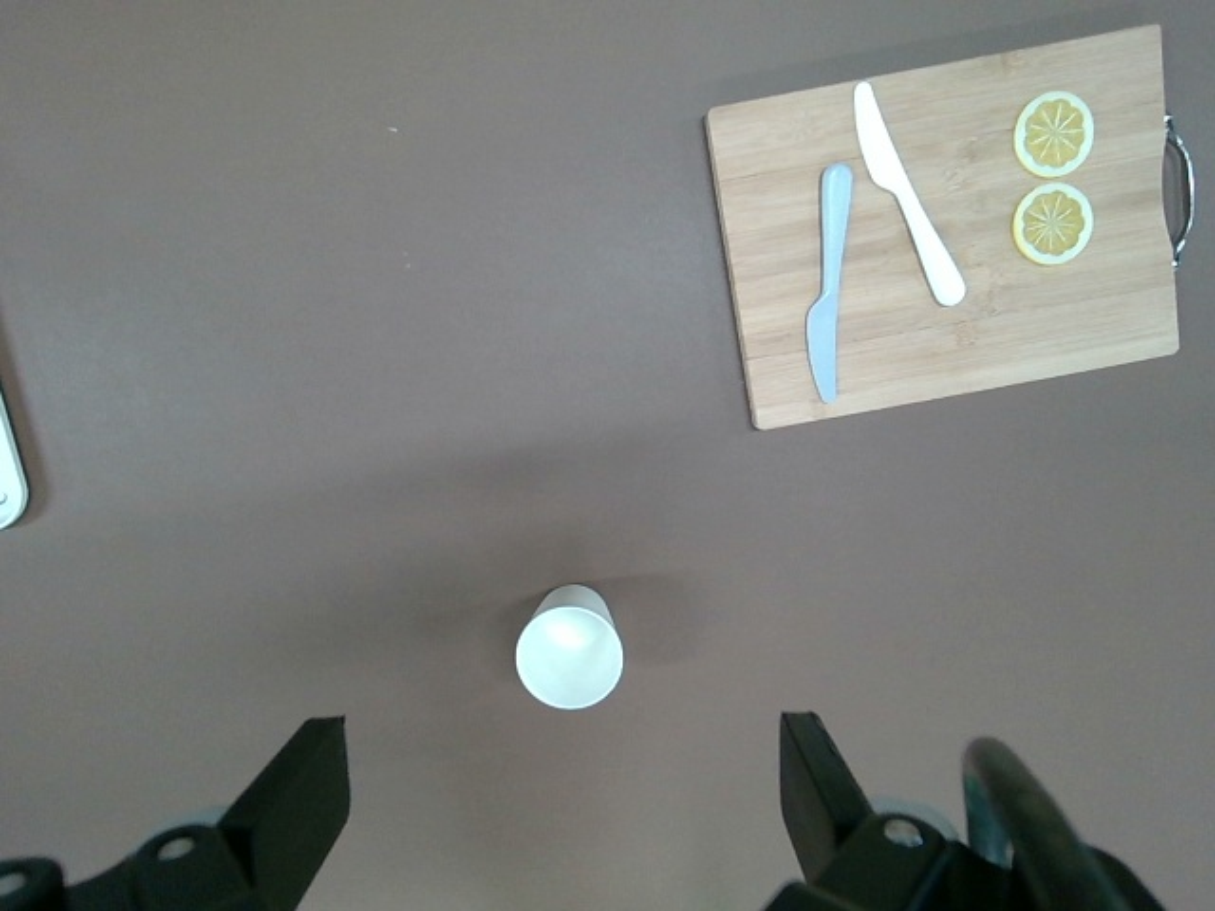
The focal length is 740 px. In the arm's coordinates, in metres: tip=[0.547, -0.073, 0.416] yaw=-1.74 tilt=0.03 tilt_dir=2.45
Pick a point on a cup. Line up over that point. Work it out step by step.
Cup: pixel (566, 653)
Spot straight below the gripper: (600, 459)
Offset right in the picture ≈ -0.025 m
Offset up in the picture ≈ -0.134 m
Picture right, in the arm's axes = (cos(yaw), sin(yaw)) = (cos(-1.74), sin(-1.74)) = (-0.168, -0.986)
Picture up, in the arm's axes = (-sin(yaw), cos(yaw)) = (0.986, -0.168)
Move = offset right * picture right + offset up * picture up = -0.025 * (-0.168, -0.986) + (-0.134) * (0.986, -0.168) = (-0.128, 0.047) m
New position = tip + move = (0.547, -0.073) + (-0.128, 0.047) = (0.419, -0.026) m
Distance to move = sqrt((-0.128)^2 + 0.047^2) = 0.136 m
Already lined up (within 0.02 m)? 0.136 >= 0.02, so no
